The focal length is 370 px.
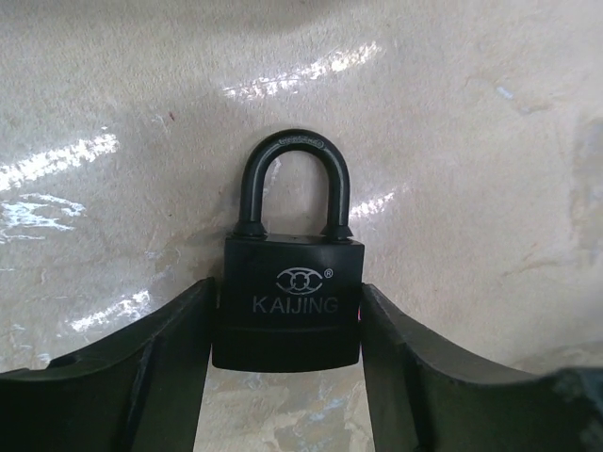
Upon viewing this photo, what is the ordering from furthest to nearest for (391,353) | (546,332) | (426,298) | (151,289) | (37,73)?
(546,332) > (426,298) > (151,289) > (37,73) > (391,353)

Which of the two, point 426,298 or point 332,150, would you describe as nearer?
point 332,150

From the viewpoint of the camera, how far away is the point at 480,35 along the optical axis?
0.495 feet

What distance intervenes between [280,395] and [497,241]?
0.130 meters

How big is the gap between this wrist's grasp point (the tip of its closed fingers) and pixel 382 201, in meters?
0.056

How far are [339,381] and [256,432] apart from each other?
0.153 feet

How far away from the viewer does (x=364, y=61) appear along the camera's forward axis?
14.3cm

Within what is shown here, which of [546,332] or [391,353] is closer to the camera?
[391,353]

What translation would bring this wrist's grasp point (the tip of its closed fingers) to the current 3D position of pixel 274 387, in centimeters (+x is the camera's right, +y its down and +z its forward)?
(-0.7, 5.0, 2.3)

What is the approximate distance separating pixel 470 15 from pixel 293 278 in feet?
0.419

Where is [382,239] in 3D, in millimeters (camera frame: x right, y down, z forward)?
(34, 5, 165)

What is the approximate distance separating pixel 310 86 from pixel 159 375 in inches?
4.35

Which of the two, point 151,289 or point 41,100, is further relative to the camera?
point 151,289

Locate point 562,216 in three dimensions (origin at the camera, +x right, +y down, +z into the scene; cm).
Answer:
(13.1, -0.7, 18.6)

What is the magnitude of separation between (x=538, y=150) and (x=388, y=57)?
3.46 inches

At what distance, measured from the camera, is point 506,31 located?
0.153 meters

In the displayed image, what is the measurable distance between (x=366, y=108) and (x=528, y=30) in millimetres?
80

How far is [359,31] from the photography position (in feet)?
0.456

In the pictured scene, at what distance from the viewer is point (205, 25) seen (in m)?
0.126

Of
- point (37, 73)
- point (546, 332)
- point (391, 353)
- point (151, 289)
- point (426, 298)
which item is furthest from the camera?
point (546, 332)

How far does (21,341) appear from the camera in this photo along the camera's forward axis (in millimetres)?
139

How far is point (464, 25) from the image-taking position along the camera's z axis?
5.84 inches

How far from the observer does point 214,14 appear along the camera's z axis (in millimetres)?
126

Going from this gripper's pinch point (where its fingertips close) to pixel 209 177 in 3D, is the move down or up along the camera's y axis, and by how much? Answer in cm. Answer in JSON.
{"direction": "up", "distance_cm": 4.4}

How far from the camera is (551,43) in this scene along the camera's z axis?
16.0 cm

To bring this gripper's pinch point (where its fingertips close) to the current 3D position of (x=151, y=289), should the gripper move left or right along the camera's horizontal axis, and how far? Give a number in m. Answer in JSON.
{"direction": "left", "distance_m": 0.054}

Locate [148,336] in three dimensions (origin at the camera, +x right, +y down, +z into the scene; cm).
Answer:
(-3.8, 2.6, 8.7)
